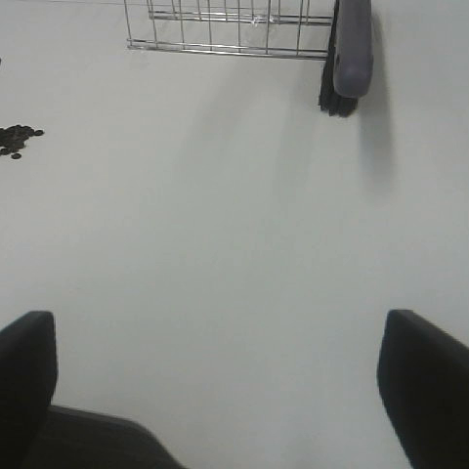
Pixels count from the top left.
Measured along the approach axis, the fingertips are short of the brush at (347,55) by 27.7 centimeters.
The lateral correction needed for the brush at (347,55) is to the right.
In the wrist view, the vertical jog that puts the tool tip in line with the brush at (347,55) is 5.5 centimeters up.
